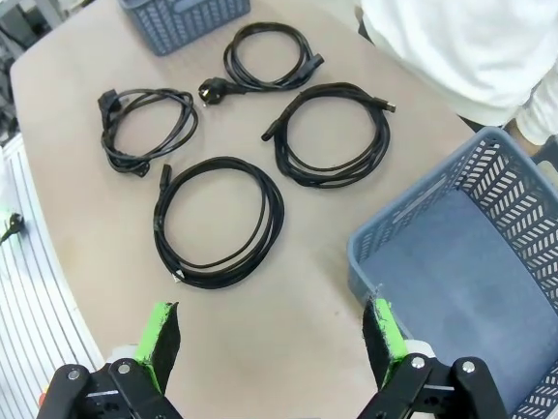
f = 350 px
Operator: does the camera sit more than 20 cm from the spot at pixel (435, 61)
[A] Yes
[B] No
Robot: A
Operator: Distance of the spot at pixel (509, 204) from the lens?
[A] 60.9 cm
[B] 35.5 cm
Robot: B
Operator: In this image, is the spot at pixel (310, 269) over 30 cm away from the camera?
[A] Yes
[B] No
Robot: A
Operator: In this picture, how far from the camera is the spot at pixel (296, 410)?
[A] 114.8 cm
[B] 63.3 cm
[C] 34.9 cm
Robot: C
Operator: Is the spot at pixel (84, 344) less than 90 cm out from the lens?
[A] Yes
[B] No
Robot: A
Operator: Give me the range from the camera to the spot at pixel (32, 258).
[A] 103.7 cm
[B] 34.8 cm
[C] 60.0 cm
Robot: C
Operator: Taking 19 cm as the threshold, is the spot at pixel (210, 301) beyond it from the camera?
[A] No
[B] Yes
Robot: B
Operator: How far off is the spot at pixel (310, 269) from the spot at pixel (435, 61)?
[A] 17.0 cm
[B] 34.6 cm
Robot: B
